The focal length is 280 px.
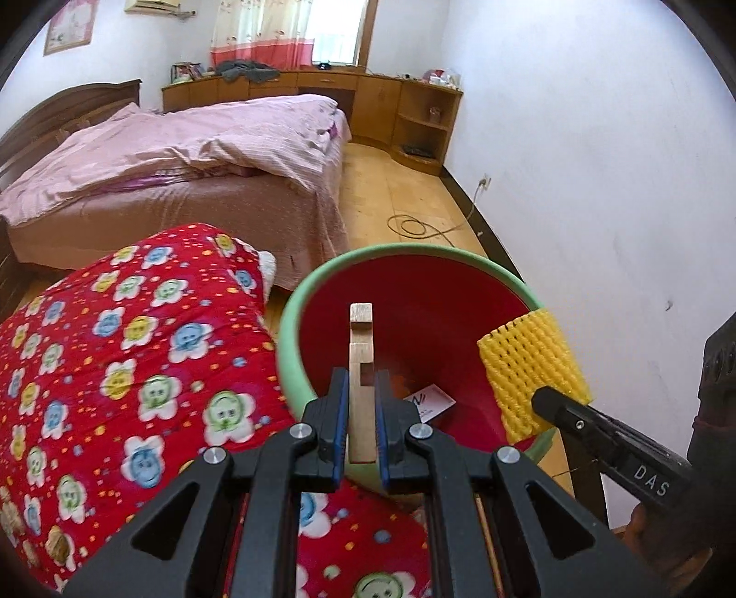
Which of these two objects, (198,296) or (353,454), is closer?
(353,454)

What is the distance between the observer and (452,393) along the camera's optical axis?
38.4cm

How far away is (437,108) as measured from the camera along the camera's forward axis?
197.8cm

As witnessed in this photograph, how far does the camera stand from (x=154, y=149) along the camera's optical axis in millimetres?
630

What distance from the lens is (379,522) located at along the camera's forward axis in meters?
0.125

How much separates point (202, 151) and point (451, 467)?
2.852 ft

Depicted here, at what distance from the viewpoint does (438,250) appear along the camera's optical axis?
11.43 inches

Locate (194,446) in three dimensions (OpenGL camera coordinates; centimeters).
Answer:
(-10.7, -8.9, -13.8)

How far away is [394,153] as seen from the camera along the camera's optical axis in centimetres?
234.9

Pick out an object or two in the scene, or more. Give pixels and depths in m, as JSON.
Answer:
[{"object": "trash bin", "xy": [295, 318], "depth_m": 0.193}, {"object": "red cartoon-print quilt", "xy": [138, 350], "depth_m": 0.173}, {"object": "pink duvet", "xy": [193, 147], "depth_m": 0.632}, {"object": "notched wooden stick", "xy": [360, 350], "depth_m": 0.129}, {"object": "card", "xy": [430, 403], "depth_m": 0.372}]

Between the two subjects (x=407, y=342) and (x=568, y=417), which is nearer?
(x=568, y=417)

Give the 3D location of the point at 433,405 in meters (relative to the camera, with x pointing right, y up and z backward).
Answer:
(0.094, -0.141, -0.367)

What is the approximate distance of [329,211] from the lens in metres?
0.756

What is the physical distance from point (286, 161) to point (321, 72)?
2.469 m

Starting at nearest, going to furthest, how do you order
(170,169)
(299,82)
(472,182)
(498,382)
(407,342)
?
1. (498,382)
2. (407,342)
3. (170,169)
4. (472,182)
5. (299,82)

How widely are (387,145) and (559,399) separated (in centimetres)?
291.8

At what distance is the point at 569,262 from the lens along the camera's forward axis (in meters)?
0.843

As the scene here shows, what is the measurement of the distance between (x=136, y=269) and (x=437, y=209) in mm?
1769
